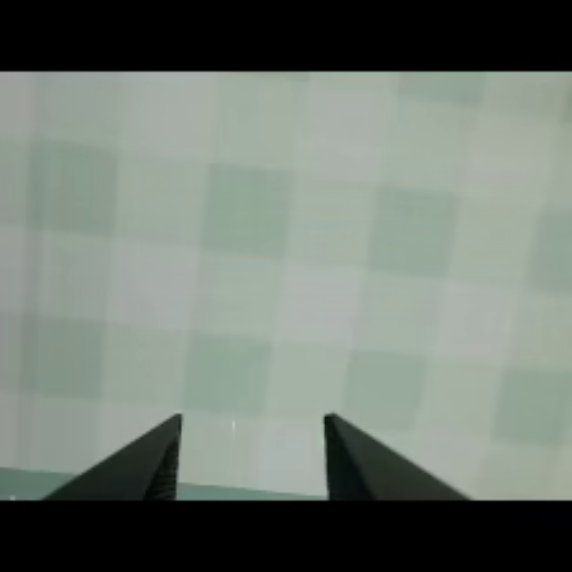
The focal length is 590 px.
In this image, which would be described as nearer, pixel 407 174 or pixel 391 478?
pixel 391 478

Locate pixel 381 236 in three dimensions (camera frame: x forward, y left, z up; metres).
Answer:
(0.296, -0.067, 0.041)

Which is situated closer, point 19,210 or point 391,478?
point 391,478

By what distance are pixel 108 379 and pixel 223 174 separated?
0.389 feet

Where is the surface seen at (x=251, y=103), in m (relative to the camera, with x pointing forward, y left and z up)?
(0.275, -0.001, 0.101)

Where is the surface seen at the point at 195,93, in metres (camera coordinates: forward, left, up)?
(0.272, 0.025, 0.104)

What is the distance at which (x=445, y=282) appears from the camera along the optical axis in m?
0.304

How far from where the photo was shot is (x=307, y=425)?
0.314 m

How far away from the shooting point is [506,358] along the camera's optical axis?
315 mm

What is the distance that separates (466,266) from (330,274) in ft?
0.232

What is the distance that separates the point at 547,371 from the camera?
319 millimetres

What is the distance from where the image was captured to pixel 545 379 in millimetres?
320

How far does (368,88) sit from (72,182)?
147 millimetres

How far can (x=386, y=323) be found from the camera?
0.306 metres

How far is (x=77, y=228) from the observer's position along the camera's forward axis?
0.283 m

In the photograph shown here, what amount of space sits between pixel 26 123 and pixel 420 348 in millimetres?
224

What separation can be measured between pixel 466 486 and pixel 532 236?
0.463ft

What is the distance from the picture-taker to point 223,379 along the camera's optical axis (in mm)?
305

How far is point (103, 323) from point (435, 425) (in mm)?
186

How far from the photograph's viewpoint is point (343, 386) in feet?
1.022

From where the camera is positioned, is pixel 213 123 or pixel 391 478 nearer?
pixel 391 478
